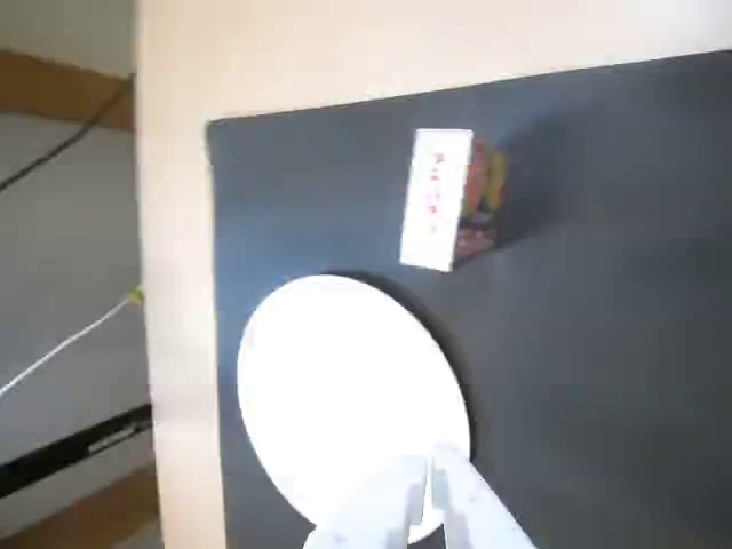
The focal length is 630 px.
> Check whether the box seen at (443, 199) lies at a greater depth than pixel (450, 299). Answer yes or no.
No
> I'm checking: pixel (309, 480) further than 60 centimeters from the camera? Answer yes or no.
No
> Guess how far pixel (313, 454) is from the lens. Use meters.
0.341 meters
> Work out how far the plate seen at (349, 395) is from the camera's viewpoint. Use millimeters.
319 millimeters
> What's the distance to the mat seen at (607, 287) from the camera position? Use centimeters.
25.0 centimeters
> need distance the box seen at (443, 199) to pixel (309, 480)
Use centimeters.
21.6 centimeters
